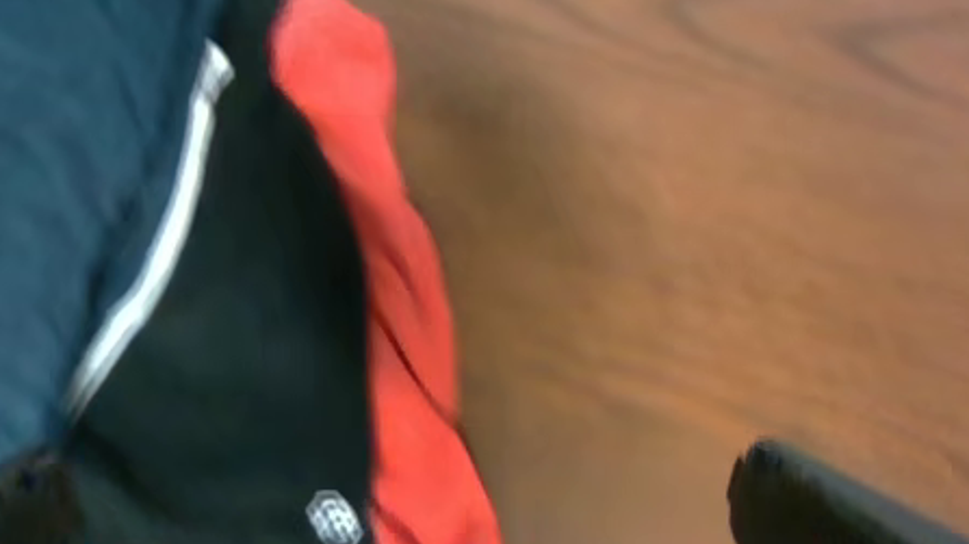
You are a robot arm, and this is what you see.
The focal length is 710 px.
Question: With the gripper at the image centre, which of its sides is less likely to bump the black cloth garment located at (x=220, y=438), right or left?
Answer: right

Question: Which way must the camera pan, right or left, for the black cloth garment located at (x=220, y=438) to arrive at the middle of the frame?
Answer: left

